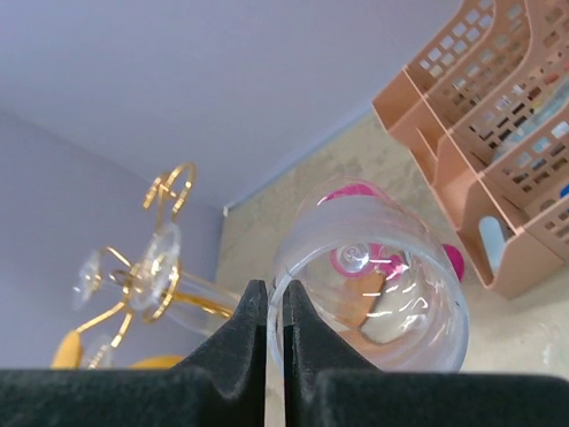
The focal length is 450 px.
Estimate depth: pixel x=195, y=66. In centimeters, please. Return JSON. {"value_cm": 79.7}
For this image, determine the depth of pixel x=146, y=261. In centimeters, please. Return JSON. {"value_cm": 35.4}
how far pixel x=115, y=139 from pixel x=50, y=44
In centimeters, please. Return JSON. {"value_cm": 23.4}
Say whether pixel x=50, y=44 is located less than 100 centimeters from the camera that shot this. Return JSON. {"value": true}
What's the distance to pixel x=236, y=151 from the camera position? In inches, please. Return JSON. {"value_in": 38.3}
